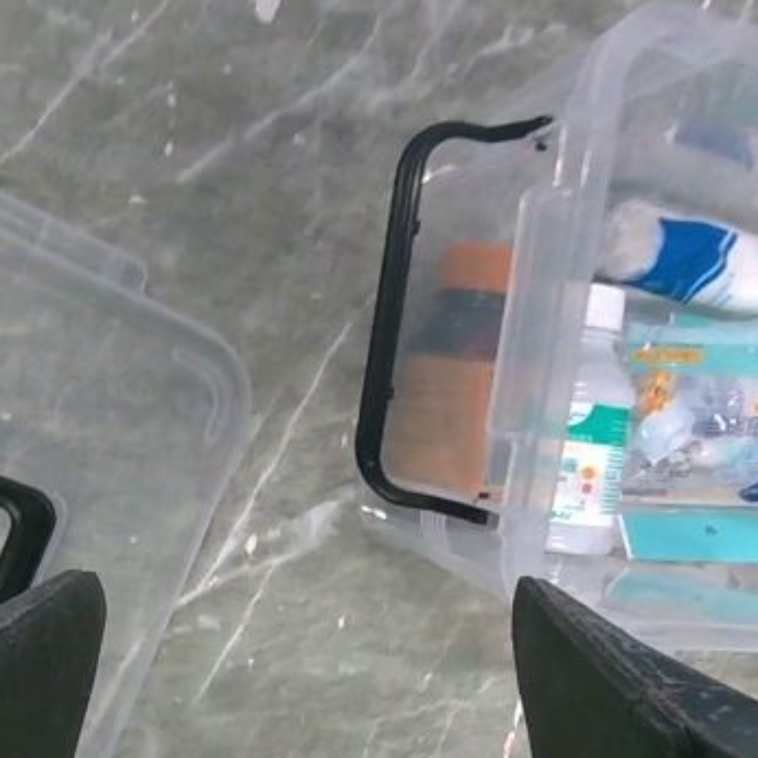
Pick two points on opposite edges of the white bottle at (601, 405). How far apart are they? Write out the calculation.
True size ≈ 9.9 cm
Edges: (579, 553), (620, 289)
Size in the image = √((620 - 579)² + (553 - 289)²) = 267 px
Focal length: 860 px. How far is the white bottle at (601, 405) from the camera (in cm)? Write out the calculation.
Distance from the camera = focal length × true size / size in the image = 860 × 9.9 / 267 = 31.9 cm
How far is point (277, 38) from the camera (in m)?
0.30
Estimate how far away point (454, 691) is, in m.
0.36
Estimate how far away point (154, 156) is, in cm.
28.6
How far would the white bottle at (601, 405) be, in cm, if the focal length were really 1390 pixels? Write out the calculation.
Distance from the camera = focal length × true size / size in the image = 1390 × 9.9 / 267 = 51.5 cm
